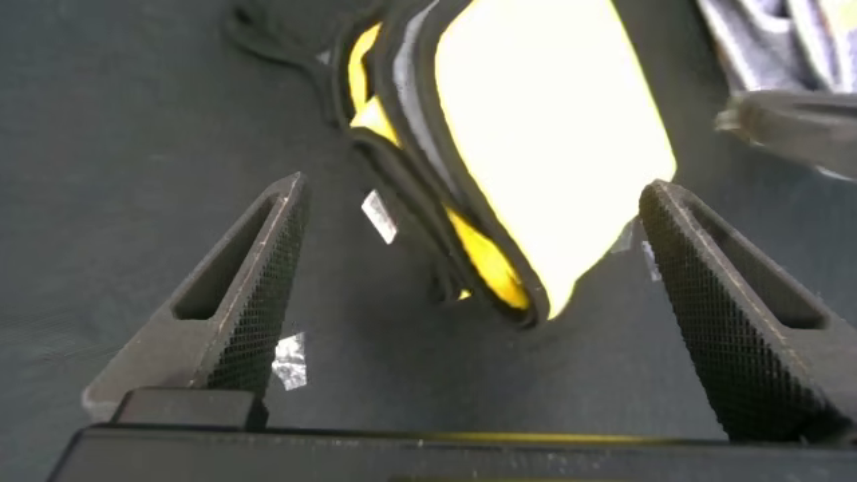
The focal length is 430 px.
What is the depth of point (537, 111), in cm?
18.7
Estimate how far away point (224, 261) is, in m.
0.097
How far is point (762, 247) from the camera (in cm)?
29.9
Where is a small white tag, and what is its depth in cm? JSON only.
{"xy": [372, 205], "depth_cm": 21.3}
